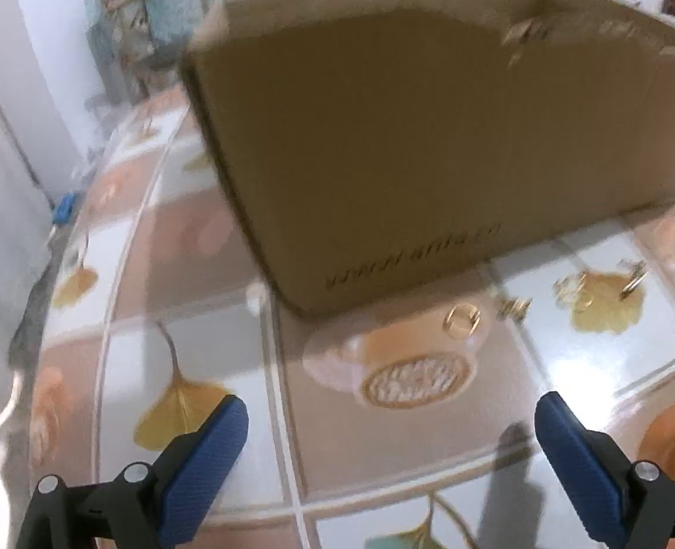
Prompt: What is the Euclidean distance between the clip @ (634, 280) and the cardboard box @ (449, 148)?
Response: ~125 mm

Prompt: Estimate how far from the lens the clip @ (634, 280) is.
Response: ~134 mm

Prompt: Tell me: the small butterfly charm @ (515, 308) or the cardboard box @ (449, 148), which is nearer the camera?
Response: the cardboard box

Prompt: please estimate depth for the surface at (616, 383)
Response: ~107 mm

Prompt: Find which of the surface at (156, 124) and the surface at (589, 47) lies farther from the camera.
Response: the surface at (156, 124)

